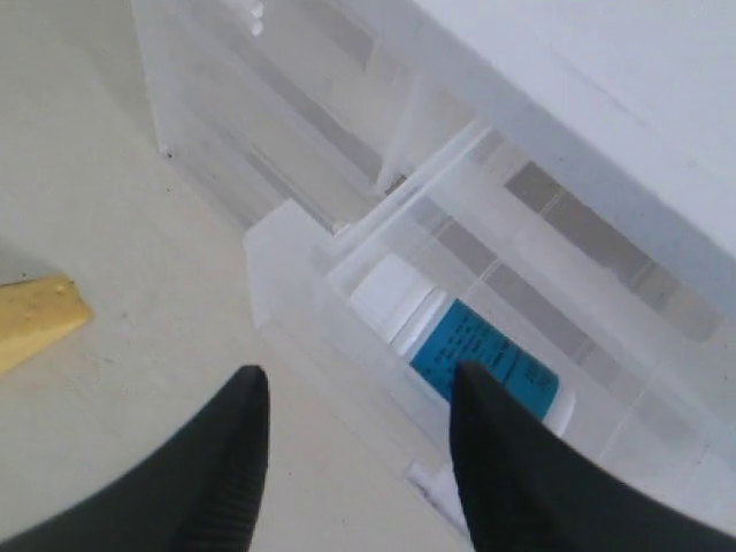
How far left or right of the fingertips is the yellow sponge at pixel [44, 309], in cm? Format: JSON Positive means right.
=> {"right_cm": -17.8}
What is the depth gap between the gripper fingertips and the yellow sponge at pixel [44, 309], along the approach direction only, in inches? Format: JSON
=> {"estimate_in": 7.5}
